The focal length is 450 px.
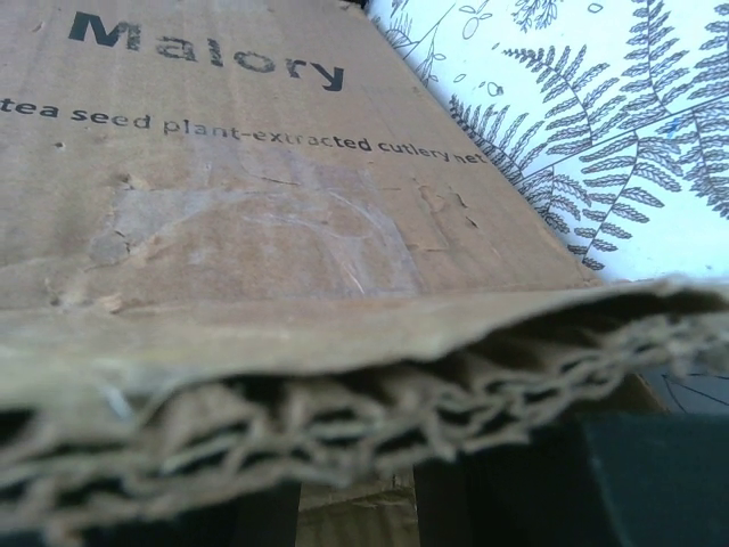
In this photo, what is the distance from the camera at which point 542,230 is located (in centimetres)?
11.7

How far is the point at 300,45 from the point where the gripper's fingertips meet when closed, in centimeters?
10.9

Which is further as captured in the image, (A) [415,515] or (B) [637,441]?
(A) [415,515]

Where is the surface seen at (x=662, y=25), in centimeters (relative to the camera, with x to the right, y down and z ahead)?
(7.5, -6.4, 11.1)

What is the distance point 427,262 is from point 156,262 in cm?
5.1

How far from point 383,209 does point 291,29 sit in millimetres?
114

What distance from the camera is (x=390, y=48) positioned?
0.19m

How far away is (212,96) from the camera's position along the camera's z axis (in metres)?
0.12

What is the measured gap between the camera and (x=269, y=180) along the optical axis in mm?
99

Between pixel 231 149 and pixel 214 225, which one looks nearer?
pixel 214 225

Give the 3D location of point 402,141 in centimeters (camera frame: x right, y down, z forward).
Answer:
(1.1, -4.0, 13.1)

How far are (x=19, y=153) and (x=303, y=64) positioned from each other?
0.314 feet

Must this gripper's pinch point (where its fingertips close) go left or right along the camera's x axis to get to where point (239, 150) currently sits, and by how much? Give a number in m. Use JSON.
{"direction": "left", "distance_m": 0.028}

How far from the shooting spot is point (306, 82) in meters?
0.14

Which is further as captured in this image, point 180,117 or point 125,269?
point 180,117

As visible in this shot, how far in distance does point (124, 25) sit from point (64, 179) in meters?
0.08

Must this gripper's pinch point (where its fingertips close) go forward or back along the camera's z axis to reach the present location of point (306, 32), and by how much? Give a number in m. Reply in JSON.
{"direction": "forward", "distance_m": 0.028}

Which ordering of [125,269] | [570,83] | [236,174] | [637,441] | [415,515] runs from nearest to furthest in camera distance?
[637,441] < [125,269] < [236,174] < [570,83] < [415,515]

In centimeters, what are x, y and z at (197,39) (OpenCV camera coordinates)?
(-5.5, -7.8, 14.5)

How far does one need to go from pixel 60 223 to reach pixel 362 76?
117 mm

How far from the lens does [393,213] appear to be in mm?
103

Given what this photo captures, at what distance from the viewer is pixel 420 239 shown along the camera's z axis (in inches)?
3.87

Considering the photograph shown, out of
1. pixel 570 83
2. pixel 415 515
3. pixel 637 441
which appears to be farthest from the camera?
pixel 415 515

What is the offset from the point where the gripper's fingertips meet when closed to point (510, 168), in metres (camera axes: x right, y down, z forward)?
(0.051, -0.056, 0.002)

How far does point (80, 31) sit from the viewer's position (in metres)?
0.13

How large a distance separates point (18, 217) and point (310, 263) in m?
0.05

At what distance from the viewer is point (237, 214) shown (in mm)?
88
